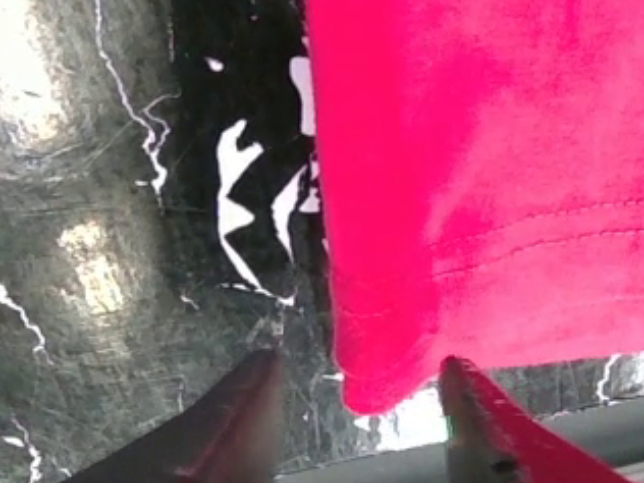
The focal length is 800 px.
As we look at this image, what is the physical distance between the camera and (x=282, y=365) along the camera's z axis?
0.560 ft

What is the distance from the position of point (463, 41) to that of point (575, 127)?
0.094ft

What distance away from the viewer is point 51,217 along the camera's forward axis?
0.15m

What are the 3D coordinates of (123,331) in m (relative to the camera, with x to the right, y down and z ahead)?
(-0.040, 0.018, 0.162)

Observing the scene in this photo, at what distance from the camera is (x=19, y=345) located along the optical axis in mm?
161

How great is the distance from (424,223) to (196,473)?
80mm

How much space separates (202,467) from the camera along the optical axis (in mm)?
90

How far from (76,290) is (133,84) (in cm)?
4.3

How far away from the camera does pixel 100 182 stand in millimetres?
149

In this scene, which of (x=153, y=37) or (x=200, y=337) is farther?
(x=200, y=337)

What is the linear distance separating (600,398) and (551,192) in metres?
0.06

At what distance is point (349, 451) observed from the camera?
0.18 m

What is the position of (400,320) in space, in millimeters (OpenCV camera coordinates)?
(16, 16, 159)

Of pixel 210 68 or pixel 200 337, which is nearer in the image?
pixel 210 68

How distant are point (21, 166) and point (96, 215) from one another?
1.5 centimetres

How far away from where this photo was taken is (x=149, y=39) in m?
0.14

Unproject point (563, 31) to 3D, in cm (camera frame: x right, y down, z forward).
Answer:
(4.3, -3.8, 14.2)

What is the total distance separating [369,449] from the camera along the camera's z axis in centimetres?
18.3

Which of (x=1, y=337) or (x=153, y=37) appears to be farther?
(x=1, y=337)

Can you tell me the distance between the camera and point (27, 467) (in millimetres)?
174

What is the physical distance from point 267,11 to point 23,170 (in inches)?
2.05
